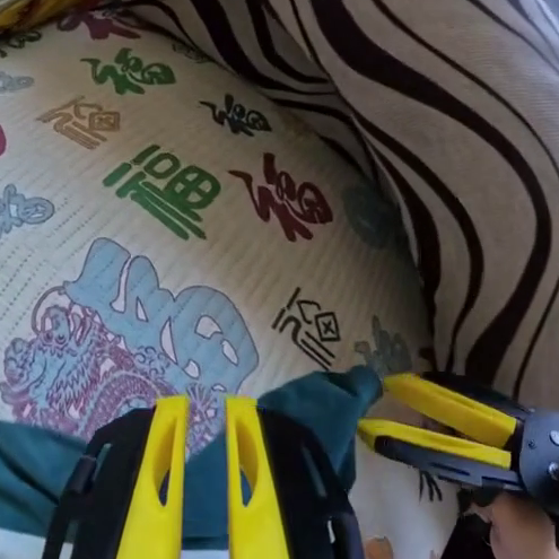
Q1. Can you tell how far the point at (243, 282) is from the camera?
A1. Approximately 39.6 cm.

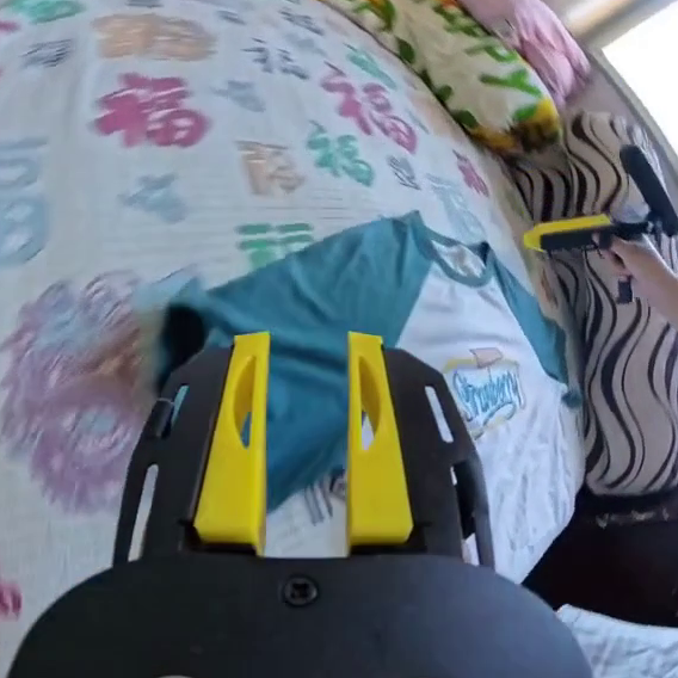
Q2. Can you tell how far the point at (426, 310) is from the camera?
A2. Approximately 43.4 cm.

